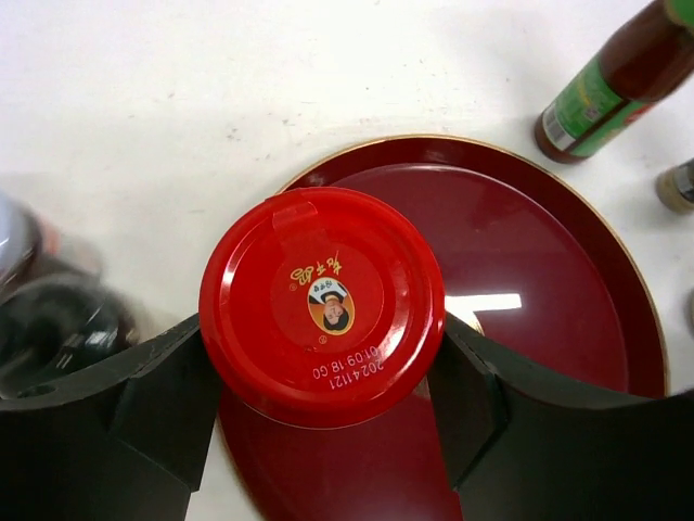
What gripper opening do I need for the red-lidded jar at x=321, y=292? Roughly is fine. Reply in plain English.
The red-lidded jar at x=321, y=292 is approximately 6 centimetres in width.
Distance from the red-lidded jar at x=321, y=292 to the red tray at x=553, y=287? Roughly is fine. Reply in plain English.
Going straight from the red tray at x=553, y=287 to the red-lidded jar at x=321, y=292 covers 26 centimetres.
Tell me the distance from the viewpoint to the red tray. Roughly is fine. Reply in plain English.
The distance from the camera to the red tray is 31 centimetres.
